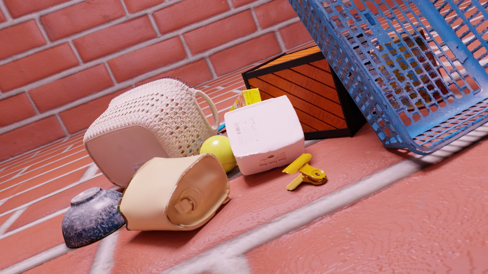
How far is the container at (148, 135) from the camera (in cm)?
68.1
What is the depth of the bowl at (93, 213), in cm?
55.7
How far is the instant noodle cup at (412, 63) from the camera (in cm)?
57.2
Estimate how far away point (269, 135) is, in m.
0.501
